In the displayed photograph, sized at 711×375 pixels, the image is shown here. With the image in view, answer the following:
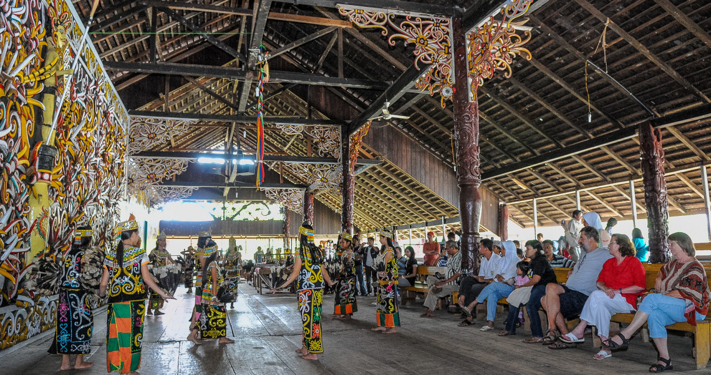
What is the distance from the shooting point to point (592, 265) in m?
4.88

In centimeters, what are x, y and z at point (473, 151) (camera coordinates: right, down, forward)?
(154, -47, 647)

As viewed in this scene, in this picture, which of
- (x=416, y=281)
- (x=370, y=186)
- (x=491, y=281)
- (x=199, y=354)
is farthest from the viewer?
(x=370, y=186)

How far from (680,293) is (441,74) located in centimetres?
401

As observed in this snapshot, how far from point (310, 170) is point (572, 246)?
7.62 meters

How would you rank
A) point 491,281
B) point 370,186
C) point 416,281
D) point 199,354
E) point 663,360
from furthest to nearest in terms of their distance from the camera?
point 370,186
point 416,281
point 491,281
point 199,354
point 663,360

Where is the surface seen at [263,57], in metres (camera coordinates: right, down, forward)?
(-1.60, -2.27, 8.59)

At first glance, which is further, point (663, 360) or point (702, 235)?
point (702, 235)

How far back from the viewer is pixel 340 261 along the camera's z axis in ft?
25.3

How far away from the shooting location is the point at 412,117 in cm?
1444

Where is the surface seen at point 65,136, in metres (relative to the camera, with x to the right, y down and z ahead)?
(-3.65, -0.64, 6.22)

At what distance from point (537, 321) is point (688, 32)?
6105 millimetres

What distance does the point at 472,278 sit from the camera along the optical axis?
643 cm

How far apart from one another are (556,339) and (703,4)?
6.07 meters

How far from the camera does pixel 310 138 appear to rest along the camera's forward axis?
15266 mm

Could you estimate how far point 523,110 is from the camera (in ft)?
39.3

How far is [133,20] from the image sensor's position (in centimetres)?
903

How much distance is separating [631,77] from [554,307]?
6.78m

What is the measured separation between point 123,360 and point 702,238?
49.4 ft

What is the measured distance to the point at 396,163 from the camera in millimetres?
15148

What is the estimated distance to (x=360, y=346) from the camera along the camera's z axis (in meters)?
5.09

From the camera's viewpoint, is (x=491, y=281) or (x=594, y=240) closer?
(x=594, y=240)

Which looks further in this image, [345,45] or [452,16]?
[345,45]
